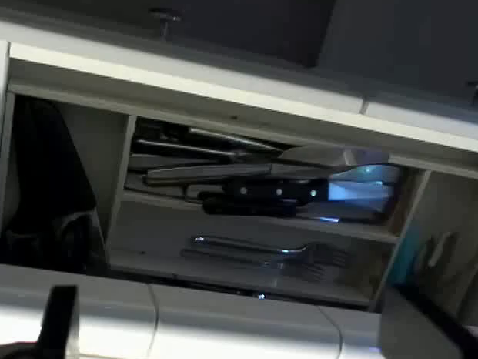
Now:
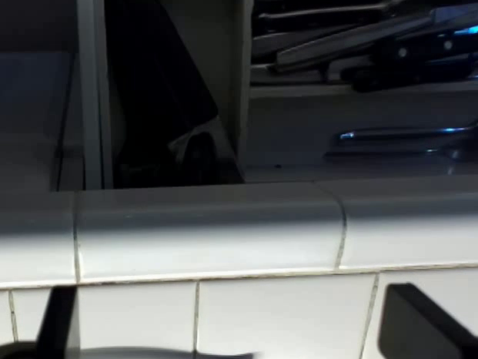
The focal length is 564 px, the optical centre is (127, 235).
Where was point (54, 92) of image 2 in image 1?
out of view
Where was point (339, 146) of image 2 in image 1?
[193, 246]
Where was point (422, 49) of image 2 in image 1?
[259, 191]
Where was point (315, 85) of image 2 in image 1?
[175, 200]
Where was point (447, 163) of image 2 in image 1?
[274, 275]
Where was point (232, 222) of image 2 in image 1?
hidden
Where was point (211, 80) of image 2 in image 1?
[95, 178]
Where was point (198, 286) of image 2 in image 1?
hidden
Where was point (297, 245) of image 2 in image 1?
[118, 336]
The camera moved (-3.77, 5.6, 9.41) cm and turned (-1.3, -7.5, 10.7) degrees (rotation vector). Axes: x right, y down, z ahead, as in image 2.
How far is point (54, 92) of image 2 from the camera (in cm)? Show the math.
In image 1: out of view, so can't triangulate
Estimated depth ≈ 71.5 cm
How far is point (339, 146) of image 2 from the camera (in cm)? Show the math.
In image 1: (193, 246)
Lens distortion: small
Corrected for the turn = (193, 246) rotated by (1.3, 7.5, -10.7) degrees = (269, 214)
Parallax in x = 269 − 339 = -70 px
Pixels from centre = 269 − 127 = 142 px
Depth = (focal length × move right − pixels from centre × move ahead) ÷ parallax = (564 × (-3.77) − 142 × 9.41) ÷ (-70) = (-2126.28 − 1336.22) ÷ (-70) = -3462.5 ÷ (-70) = 49.5 cm
